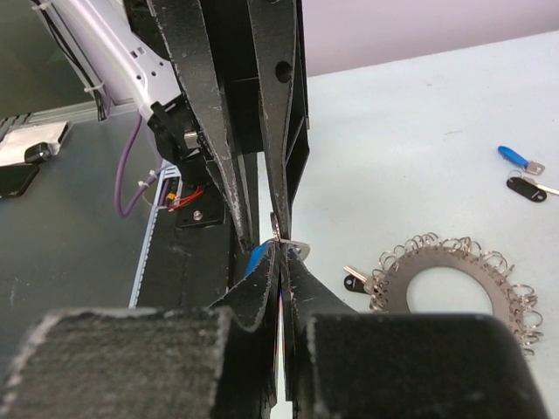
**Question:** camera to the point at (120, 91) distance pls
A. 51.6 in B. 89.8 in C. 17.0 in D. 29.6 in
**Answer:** D

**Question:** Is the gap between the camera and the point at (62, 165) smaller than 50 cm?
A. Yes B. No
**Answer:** B

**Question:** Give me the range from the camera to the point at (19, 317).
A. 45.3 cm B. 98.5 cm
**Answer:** A

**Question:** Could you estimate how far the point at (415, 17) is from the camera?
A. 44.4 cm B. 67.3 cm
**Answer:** B

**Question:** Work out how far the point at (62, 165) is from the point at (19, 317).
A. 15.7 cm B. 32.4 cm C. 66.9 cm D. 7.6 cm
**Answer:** B

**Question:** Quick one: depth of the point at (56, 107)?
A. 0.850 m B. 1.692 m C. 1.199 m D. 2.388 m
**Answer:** A

